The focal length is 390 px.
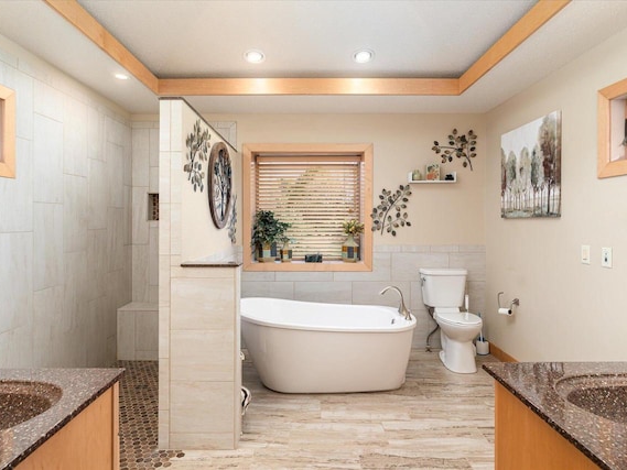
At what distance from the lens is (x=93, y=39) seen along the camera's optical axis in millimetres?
2431

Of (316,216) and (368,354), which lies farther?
(316,216)

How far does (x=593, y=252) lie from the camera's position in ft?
8.38

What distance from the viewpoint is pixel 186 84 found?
3430mm

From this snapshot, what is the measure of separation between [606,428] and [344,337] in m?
2.10

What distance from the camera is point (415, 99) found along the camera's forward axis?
11.8 feet

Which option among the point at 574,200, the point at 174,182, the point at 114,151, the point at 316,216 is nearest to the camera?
the point at 174,182

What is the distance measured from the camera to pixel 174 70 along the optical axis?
10.9ft

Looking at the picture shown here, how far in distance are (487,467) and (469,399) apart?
2.82 feet

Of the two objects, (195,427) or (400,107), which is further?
(400,107)

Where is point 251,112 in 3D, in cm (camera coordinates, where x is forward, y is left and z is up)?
(403, 64, 126)

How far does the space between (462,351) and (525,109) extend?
2170 mm

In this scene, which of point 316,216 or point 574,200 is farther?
point 316,216

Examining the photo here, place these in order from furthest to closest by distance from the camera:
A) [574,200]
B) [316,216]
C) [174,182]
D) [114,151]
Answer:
[316,216]
[114,151]
[574,200]
[174,182]

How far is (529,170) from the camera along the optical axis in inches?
127

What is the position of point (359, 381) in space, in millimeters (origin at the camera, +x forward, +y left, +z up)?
(2994, -353, -1119)

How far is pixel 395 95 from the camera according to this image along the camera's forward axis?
3.44 metres

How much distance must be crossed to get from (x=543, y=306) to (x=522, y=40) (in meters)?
1.96

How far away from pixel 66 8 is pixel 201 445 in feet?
8.51

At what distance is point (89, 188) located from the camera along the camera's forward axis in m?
3.31

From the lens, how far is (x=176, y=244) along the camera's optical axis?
2.27m

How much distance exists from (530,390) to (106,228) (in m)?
3.58

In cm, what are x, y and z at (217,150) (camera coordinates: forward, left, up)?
(310, 76, 67)
